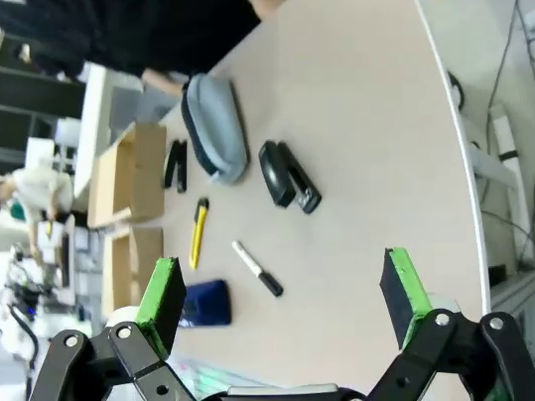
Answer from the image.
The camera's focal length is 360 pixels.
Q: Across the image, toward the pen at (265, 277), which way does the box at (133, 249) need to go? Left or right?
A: Right.
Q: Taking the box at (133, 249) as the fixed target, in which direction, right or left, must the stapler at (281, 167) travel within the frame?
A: Left.
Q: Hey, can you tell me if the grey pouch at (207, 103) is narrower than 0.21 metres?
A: Yep.
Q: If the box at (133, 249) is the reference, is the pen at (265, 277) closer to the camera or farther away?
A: Closer.
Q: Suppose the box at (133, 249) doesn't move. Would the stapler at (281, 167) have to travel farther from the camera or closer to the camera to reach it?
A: Farther.
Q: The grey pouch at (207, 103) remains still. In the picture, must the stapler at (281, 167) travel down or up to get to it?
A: Up.
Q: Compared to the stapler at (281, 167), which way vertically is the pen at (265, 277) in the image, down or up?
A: Down.
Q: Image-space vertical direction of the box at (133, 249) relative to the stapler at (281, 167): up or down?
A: Down.
